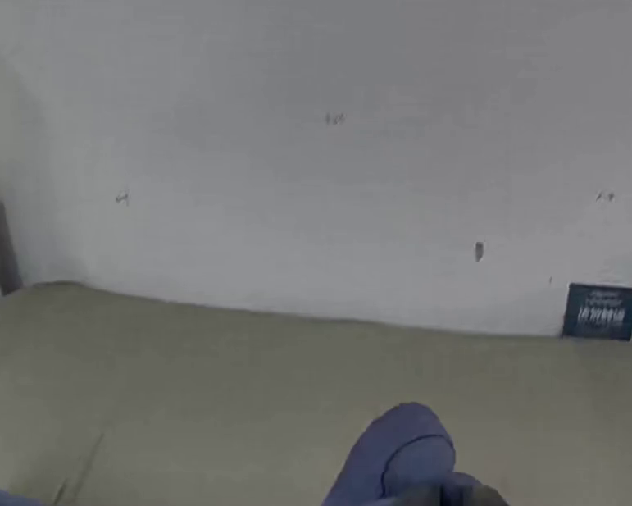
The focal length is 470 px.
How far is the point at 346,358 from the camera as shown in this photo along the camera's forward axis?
0.960m

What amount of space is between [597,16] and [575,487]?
0.877m

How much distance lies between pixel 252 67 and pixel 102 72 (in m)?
0.480

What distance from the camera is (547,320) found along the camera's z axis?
0.986m

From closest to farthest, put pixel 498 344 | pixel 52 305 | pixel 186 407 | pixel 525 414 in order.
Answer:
pixel 525 414
pixel 186 407
pixel 498 344
pixel 52 305

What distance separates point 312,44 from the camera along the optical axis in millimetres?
967

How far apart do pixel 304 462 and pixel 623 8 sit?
1031 millimetres

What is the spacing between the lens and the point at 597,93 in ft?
2.588

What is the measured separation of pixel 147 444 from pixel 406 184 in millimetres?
728

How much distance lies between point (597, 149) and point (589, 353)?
1.467ft

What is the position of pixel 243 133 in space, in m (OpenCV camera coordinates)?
(-0.180, -0.279, 1.092)

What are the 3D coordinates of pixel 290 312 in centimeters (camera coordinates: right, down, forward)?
(-6.9, 15.1, 122.0)

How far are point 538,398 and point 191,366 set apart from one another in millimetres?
707

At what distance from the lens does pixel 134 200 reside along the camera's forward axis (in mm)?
1271

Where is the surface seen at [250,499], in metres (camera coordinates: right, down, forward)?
(-0.113, 0.348, 0.622)

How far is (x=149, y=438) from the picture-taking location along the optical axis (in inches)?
29.88

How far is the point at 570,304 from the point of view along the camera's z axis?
0.953m

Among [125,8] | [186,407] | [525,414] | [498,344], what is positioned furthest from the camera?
[125,8]

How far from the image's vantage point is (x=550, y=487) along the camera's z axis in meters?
0.556

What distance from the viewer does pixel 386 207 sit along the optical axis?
1031mm

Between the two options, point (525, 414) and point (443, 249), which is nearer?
point (525, 414)

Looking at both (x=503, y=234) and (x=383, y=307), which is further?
(x=383, y=307)
